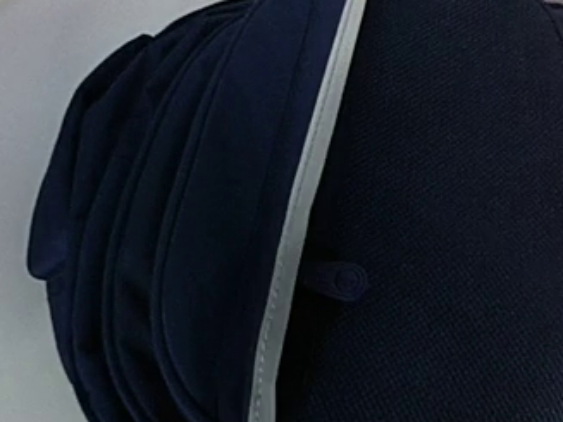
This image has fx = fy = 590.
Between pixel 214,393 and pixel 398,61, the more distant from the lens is pixel 398,61.
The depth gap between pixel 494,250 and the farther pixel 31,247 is 0.071 metres.
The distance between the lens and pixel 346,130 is 0.224 metres.
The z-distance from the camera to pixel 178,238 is 0.205 metres.
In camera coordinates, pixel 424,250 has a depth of 0.199 metres.
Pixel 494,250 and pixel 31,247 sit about 0.206 metres from each other.
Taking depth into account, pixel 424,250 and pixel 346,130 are 0.056 metres apart.
